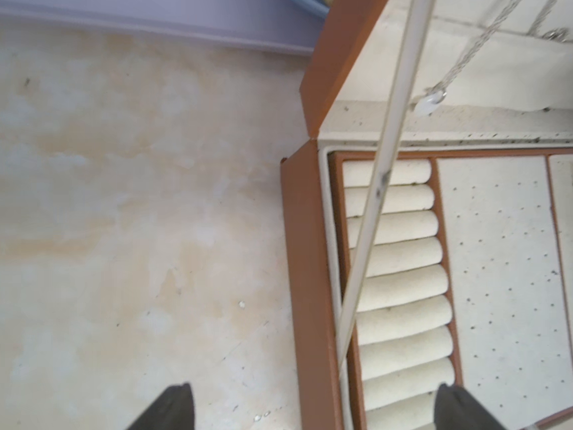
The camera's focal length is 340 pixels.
To aim the TCP right at the small pendant at 432,100, is that up or down in the image?
up

How far away along the pointing direction is the small pendant at 432,100 from the gripper fingertips? Don't use digits.
four inches

